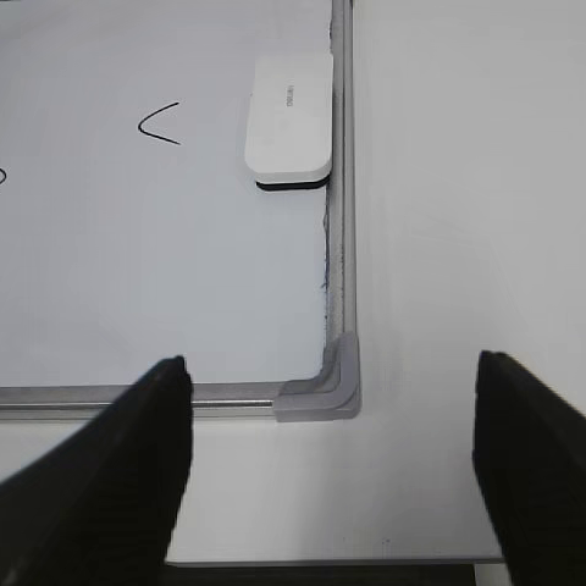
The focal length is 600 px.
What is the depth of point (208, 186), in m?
0.41
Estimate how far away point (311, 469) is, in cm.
29.1
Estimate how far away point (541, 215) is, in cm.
37.7
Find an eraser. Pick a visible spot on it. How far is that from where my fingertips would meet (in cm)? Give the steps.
Where the fingertips would meet: at (330, 396), depth ≈ 12.1 cm
Eraser: at (289, 121), depth ≈ 42.1 cm
Ahead = object depth − fingertip depth = 42.1 − 12.1 = 30.0 cm
Right of the fingertips ≈ -3.1 cm
Down from the fingertips ≈ -13.0 cm
Straight-line distance = √(ahead² + right² + down²) = √(30.0² + (-3.1)² + (-13.0)²) = 32.8 cm
